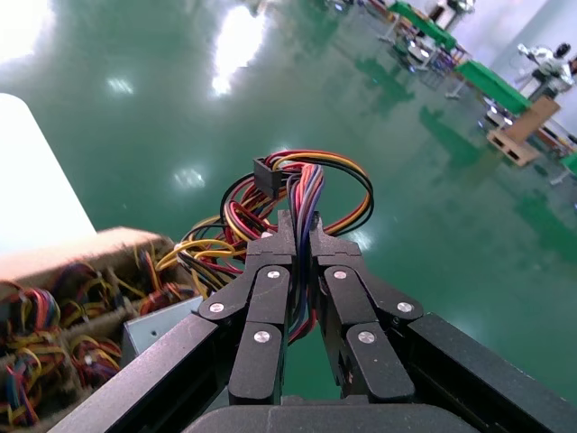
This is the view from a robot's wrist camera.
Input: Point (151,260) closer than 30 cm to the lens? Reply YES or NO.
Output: NO.
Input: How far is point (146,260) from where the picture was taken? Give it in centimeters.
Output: 53.1 cm.
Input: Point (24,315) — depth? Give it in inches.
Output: Depth: 16.6 in.
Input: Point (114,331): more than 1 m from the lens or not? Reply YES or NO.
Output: NO.
